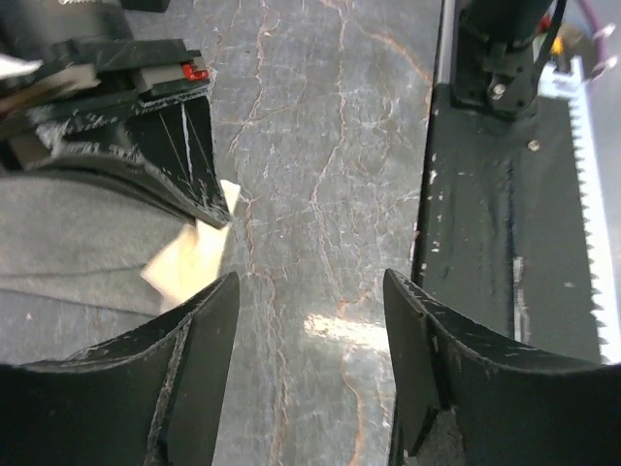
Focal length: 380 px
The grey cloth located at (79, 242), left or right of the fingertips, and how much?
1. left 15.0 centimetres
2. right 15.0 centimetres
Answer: 1
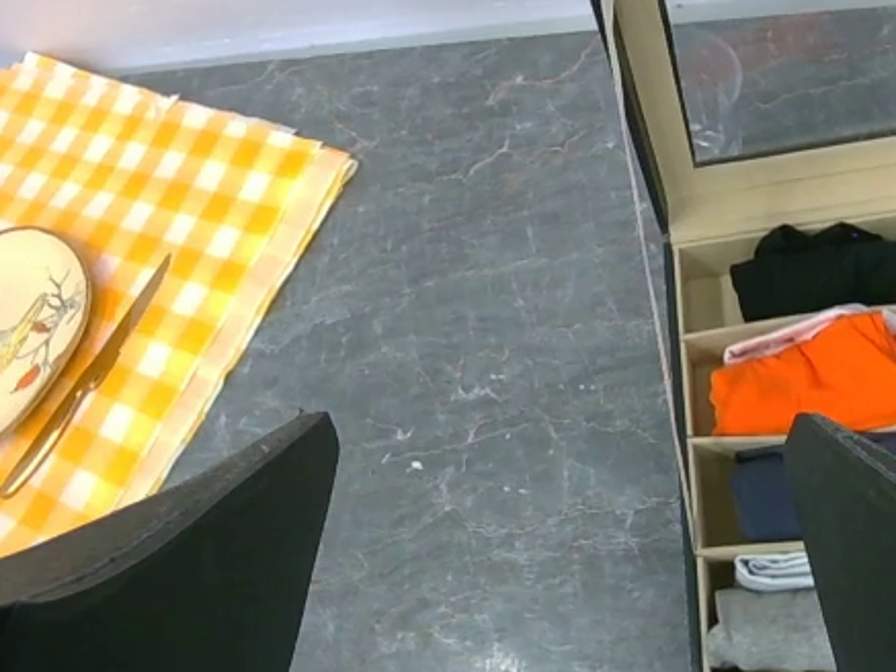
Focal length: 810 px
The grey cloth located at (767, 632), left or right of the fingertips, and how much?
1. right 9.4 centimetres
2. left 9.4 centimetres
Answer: 1
